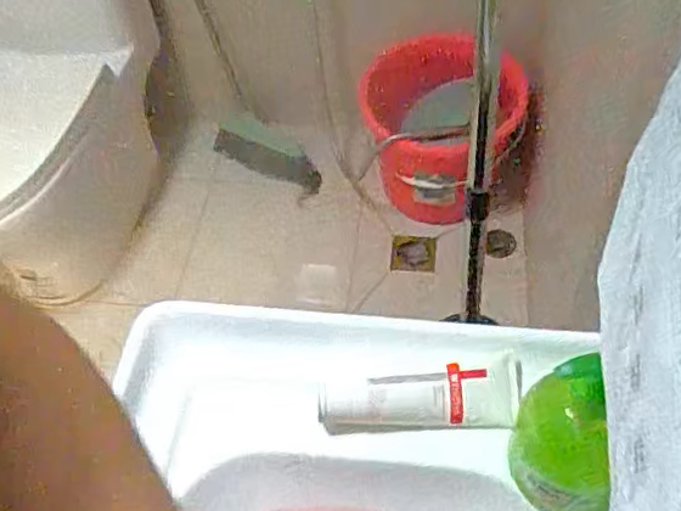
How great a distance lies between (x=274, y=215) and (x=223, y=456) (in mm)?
1551

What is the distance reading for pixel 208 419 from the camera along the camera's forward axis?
0.597 metres

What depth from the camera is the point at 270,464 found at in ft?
1.891

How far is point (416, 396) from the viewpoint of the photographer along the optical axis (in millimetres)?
570

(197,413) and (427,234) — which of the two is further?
(427,234)

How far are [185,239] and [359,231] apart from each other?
0.551 m

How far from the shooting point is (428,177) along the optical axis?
180.9 cm

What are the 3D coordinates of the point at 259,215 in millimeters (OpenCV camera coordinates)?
(-244, -119, 2117)

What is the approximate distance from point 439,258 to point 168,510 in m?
1.634

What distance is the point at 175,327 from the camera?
0.620 m

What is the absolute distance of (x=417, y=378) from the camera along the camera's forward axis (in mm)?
571

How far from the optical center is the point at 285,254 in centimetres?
218.4

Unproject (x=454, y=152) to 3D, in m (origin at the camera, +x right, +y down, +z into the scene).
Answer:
(0.278, -0.252, 1.721)

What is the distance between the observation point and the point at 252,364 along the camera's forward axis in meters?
0.615

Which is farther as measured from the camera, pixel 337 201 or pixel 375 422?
pixel 337 201

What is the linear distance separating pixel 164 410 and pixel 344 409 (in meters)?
0.157

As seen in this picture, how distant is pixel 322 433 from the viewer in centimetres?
57.7

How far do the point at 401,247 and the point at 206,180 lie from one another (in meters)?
0.619

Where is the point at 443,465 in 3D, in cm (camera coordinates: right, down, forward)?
(8.2, 16.8, 56.2)

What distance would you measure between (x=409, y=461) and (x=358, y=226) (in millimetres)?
1468

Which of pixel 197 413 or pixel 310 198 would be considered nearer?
pixel 197 413

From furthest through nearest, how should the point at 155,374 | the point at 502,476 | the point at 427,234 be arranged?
1. the point at 427,234
2. the point at 155,374
3. the point at 502,476

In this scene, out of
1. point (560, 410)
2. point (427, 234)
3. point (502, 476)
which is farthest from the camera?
point (427, 234)
